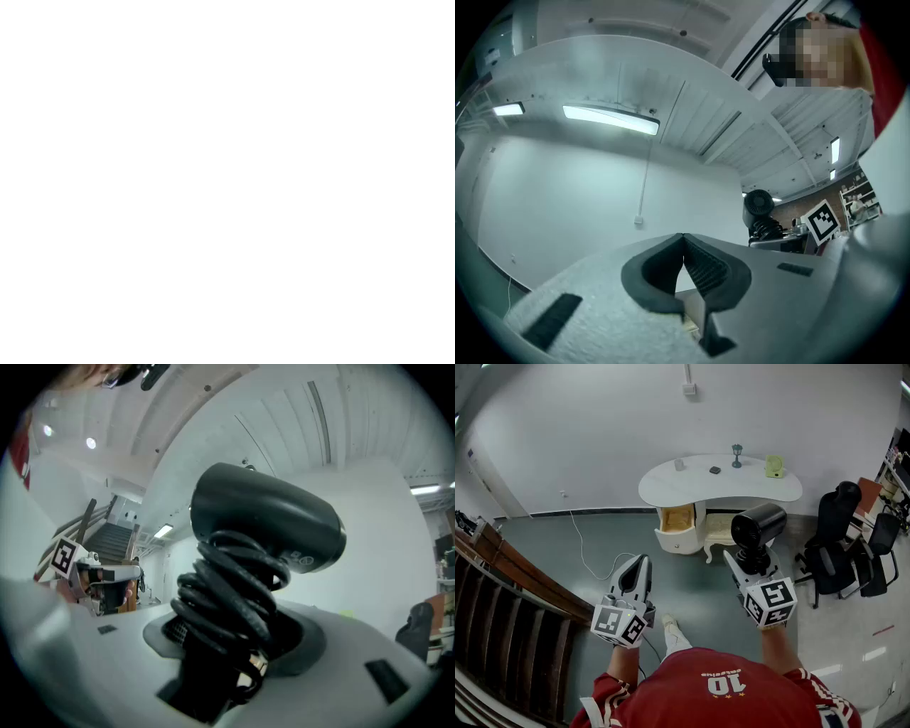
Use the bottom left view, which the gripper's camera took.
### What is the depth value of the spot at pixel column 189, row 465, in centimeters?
approximately 121.2 cm

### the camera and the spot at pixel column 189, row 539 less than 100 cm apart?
no

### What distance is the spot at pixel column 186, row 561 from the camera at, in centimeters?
approximately 252.1 cm

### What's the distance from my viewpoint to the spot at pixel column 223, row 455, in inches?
approximately 44.4 in

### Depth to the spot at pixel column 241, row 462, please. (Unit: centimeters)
approximately 120.3 cm

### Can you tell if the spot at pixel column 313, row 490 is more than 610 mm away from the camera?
yes

